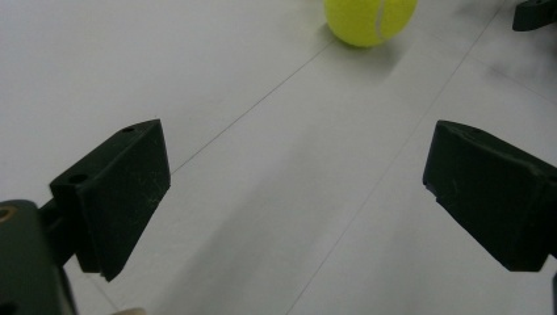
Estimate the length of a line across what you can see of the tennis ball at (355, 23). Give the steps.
Physical size: about 5.3 cm
Endpoints: (329, 23), (405, 23)
Size in the image = 405 - 329 = 76 px
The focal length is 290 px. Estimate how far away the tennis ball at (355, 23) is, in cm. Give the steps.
Depth = focal length * physical size / size in the image = 290 * 5.3 / 76 = 20.2 cm
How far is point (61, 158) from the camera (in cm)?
15.5
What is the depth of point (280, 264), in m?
0.14
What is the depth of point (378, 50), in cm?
23.5
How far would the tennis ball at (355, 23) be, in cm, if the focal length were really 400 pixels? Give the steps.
Depth = focal length * physical size / size in the image = 400 * 5.3 / 76 = 27.9 cm
